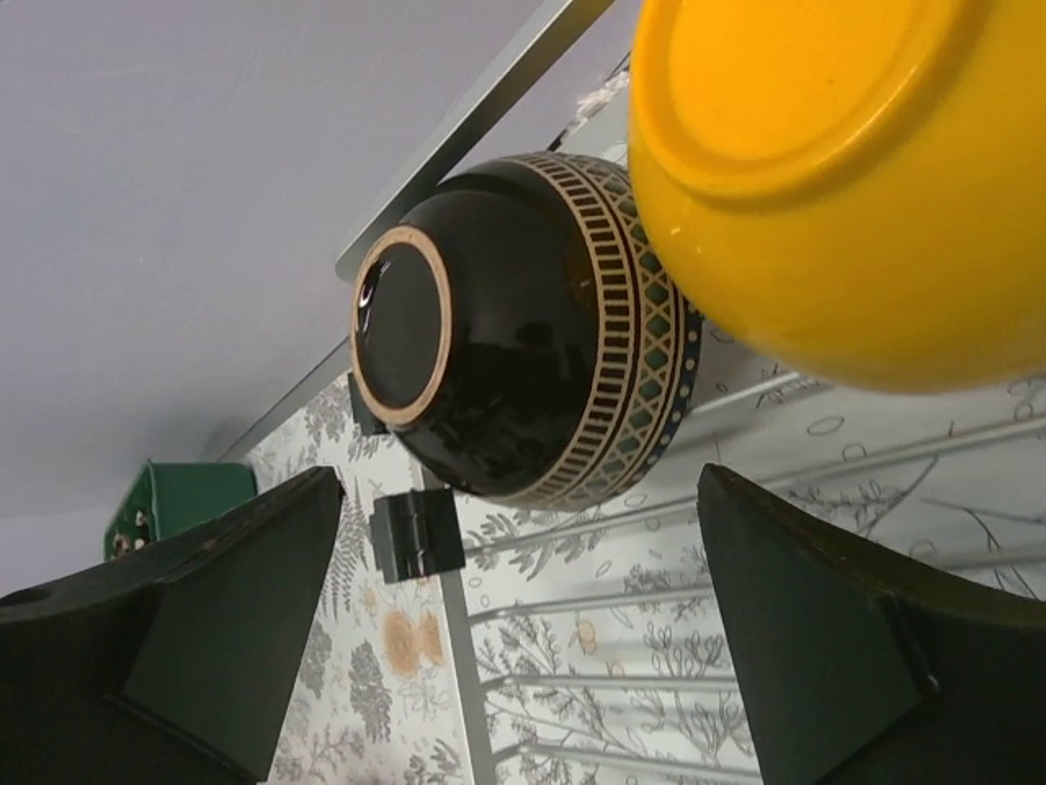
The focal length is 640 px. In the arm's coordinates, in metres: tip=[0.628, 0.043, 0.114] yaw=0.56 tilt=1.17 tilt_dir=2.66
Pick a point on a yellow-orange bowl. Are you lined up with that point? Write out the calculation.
Yellow-orange bowl: pixel (834, 164)
Spot straight below the gripper: (583, 478)
Gap right in the picture ≈ 0.081 m
Gap up in the picture ≈ 0.046 m
Picture right, in the arm's axes = (cos(yaw), sin(yaw)) = (cos(0.56), sin(0.56)) = (0.847, 0.531)
Picture up, in the arm's axes = (-sin(yaw), cos(yaw)) = (-0.531, 0.847)
Move = gap right * picture right + gap up * picture up = 0.081 * (0.847, 0.531) + 0.046 * (-0.531, 0.847) = (0.044, 0.082) m
Goal = tip + move = (0.628, 0.043) + (0.044, 0.082) = (0.672, 0.125) m
Distance to move = sqrt(0.044^2 + 0.082^2) = 0.093 m
Lined up (within 0.02 m)? 0.093 >= 0.02, so no
